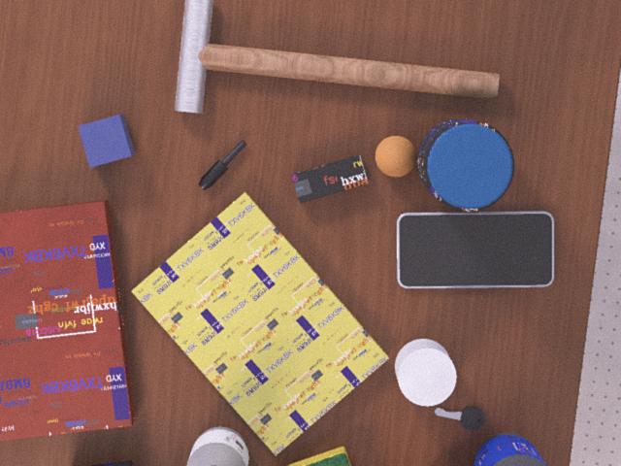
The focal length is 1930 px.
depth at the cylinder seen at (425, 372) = 6 ft.
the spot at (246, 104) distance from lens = 6 ft.
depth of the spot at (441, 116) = 6 ft.
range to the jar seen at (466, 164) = 6 ft.
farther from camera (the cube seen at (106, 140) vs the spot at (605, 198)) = The spot at (605, 198).
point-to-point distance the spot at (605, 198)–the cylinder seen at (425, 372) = 3 ft.
